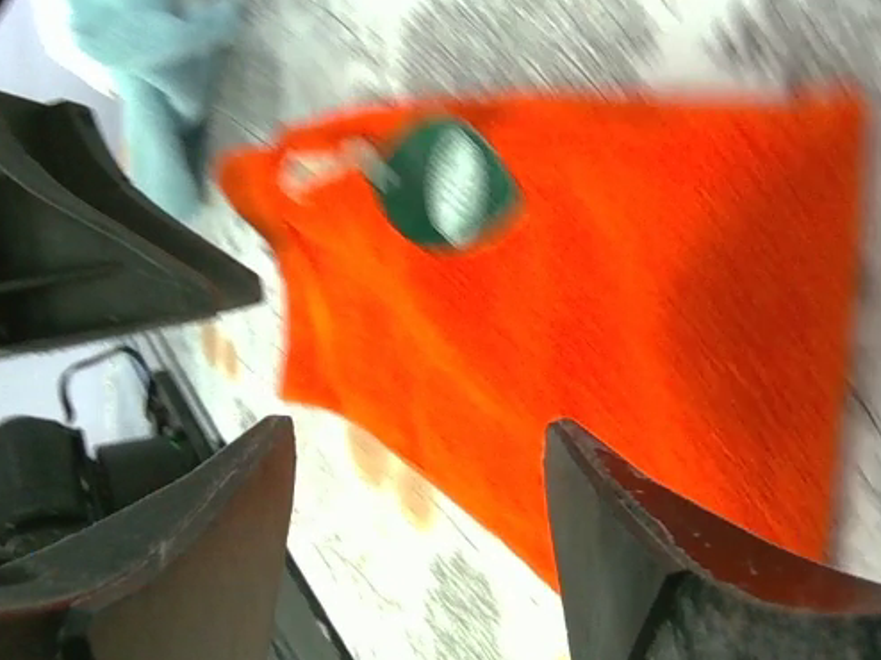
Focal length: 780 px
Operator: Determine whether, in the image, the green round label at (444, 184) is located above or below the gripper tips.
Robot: Above
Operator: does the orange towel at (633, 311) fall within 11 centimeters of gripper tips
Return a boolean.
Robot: True
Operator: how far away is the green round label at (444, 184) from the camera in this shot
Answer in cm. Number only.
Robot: 22.3
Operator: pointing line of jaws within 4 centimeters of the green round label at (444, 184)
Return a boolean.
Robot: True
